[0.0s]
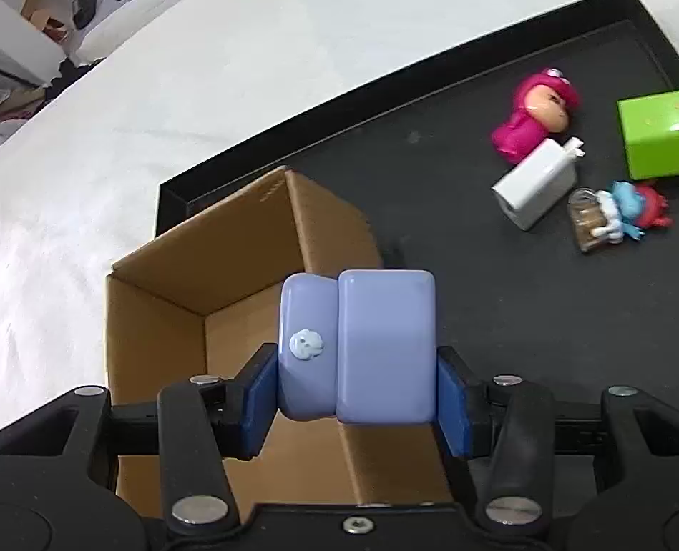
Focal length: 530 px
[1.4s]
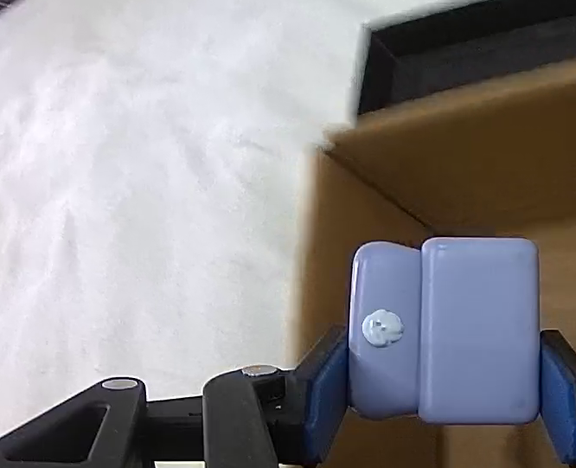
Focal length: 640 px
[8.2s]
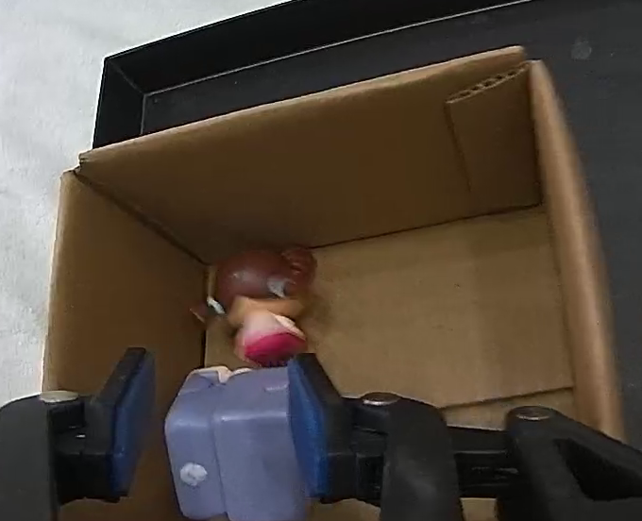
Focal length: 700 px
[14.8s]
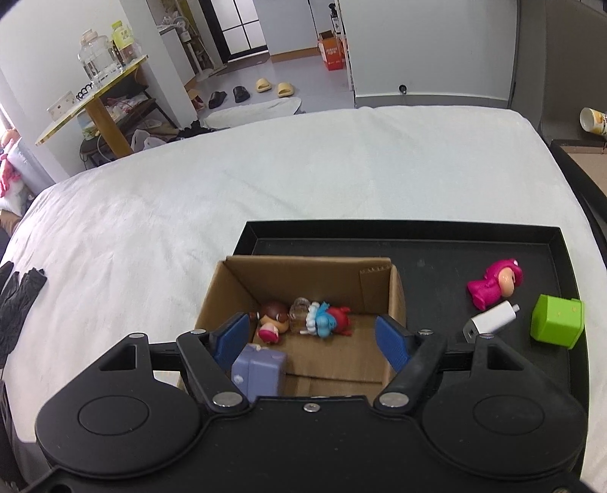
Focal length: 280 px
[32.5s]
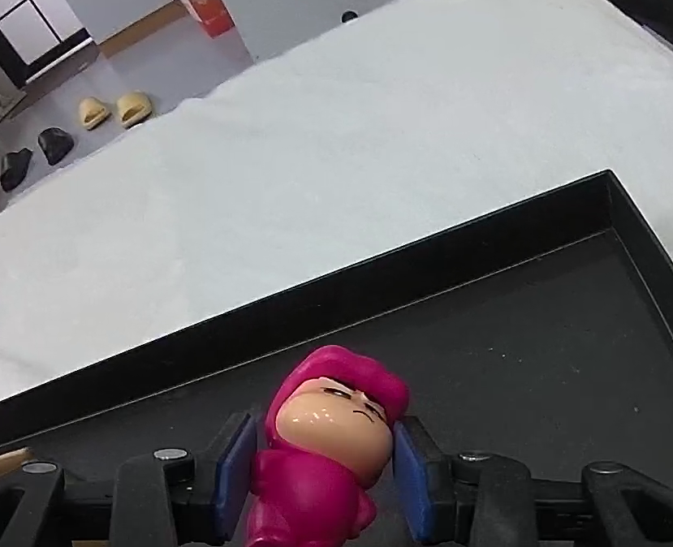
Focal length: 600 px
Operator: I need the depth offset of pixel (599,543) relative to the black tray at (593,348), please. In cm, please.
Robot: -14
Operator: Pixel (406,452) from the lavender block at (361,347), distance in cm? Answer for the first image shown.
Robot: 12
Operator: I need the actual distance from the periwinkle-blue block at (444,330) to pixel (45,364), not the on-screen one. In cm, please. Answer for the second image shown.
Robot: 39
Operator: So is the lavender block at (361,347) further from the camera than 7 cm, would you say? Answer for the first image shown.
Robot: yes
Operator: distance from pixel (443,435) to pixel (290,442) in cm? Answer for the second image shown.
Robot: 15
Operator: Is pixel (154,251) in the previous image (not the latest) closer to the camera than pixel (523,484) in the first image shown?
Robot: no
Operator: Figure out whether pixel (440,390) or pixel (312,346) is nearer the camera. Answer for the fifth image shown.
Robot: pixel (440,390)
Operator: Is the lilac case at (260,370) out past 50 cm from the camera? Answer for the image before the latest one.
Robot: no
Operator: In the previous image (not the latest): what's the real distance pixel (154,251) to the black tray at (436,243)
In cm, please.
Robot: 39
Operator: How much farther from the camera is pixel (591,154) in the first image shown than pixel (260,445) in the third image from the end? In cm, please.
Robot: 8
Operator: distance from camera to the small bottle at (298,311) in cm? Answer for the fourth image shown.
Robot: 24
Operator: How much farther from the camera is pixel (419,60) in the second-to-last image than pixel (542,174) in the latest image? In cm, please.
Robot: 76
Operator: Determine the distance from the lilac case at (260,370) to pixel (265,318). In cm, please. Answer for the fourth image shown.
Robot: 6
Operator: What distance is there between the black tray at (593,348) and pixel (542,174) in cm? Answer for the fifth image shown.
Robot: 10
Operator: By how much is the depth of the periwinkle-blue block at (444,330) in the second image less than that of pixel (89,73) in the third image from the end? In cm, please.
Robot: 22
